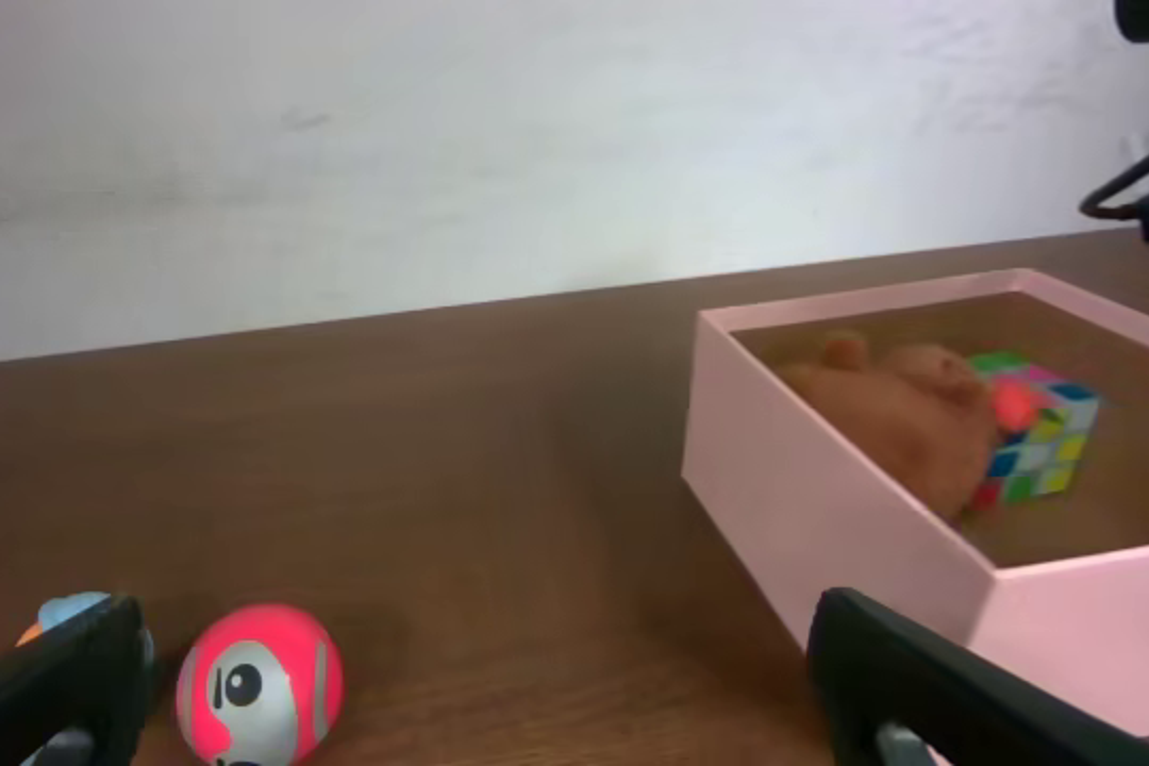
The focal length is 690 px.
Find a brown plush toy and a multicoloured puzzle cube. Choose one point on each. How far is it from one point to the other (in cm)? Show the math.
Brown plush toy: at (903, 403), depth ≈ 29.8 cm
Multicoloured puzzle cube: at (1035, 460), depth ≈ 33.7 cm
Offset across the image ≈ 9.4 cm
Depth offset = 33.7 − 29.8 = 3.9 cm
Total distance = √(offset across the image² + depth offset²) = √(9.4² + 3.9²) = 10.2 cm
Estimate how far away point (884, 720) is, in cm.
8.1
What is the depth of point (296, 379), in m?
0.530
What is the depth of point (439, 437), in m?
0.446
